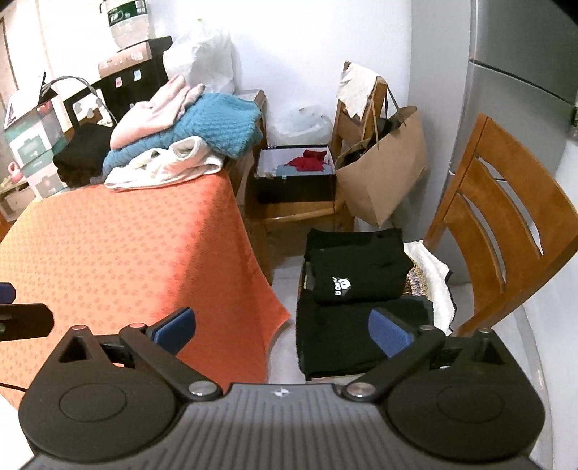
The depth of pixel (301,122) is 108.4 cm.
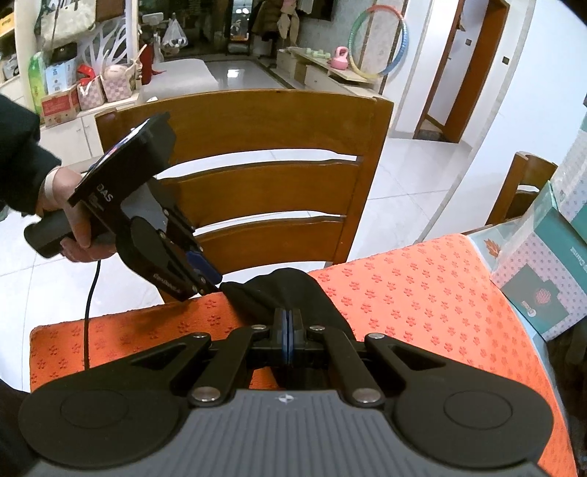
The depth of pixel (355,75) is 232.7 cm.
